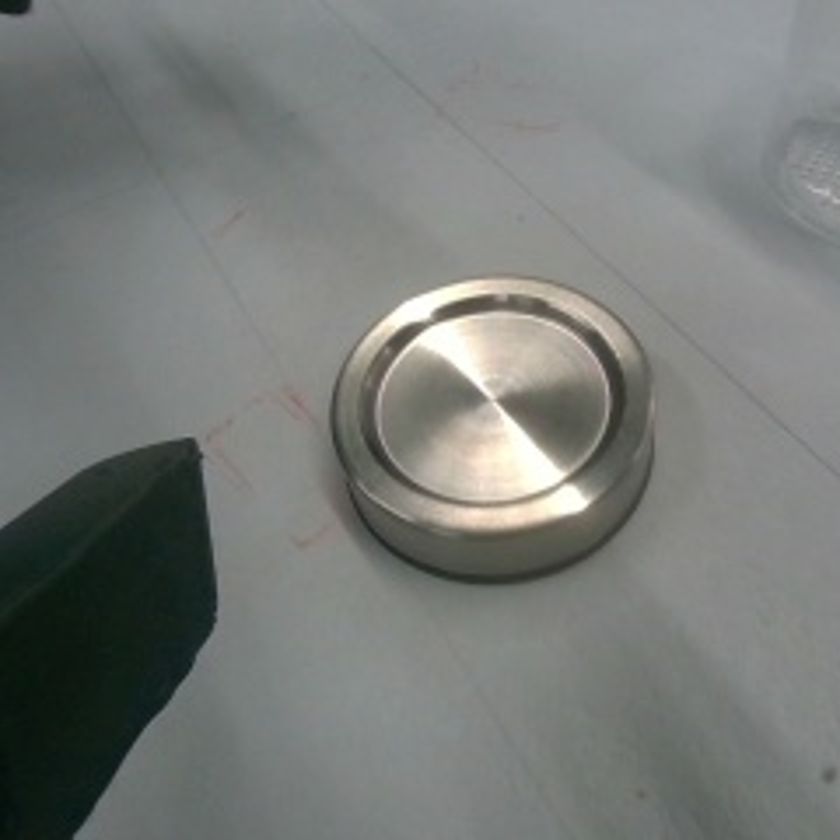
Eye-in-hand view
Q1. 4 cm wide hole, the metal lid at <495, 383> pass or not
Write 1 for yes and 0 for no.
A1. 0

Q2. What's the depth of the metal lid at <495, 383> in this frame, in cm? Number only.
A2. 17.1

